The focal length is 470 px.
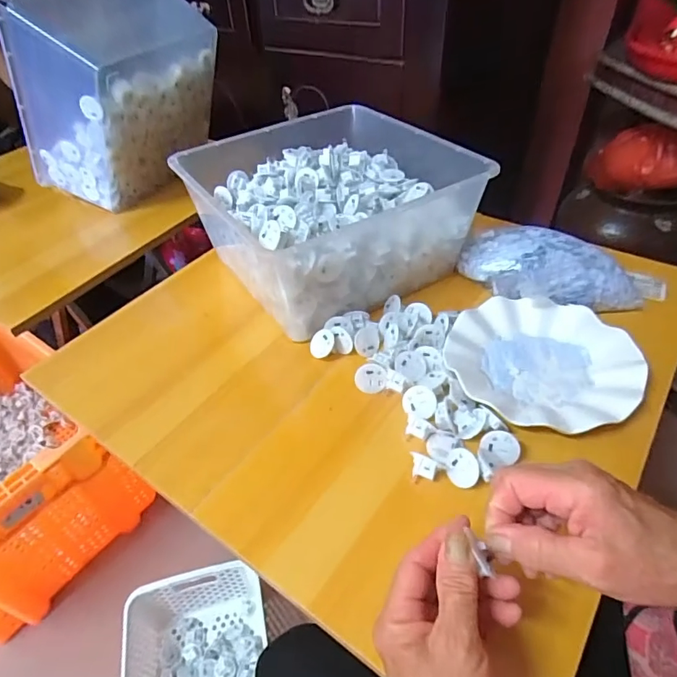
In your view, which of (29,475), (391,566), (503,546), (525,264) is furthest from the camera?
(29,475)

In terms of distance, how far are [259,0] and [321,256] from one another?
2.251 ft

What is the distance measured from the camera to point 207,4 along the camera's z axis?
3.145 ft

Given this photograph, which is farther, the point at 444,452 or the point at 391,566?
the point at 444,452

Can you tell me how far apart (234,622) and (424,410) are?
0.58 m

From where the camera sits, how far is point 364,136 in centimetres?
71.0

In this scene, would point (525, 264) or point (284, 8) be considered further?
point (284, 8)

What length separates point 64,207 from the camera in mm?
868

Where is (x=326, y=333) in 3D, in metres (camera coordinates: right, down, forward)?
(-0.013, -0.005, 0.522)

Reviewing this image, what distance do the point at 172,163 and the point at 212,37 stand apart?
1.013ft

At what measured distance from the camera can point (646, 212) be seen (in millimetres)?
1055

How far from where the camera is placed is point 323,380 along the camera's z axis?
506 mm

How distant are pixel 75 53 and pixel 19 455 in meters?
0.82

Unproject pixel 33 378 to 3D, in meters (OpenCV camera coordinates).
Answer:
(-0.345, 0.046, 0.525)

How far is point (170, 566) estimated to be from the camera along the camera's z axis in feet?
3.23

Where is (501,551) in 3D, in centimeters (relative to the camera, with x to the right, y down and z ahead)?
(9.9, 12.9, 28.5)

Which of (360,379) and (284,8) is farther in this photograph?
(284,8)

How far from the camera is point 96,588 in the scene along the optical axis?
919mm

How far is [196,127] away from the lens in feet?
2.92

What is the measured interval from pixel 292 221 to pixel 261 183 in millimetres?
166

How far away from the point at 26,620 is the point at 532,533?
35.59 inches

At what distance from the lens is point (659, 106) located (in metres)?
0.90

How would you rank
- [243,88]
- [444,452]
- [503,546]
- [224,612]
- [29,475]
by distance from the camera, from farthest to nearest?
1. [243,88]
2. [224,612]
3. [29,475]
4. [444,452]
5. [503,546]
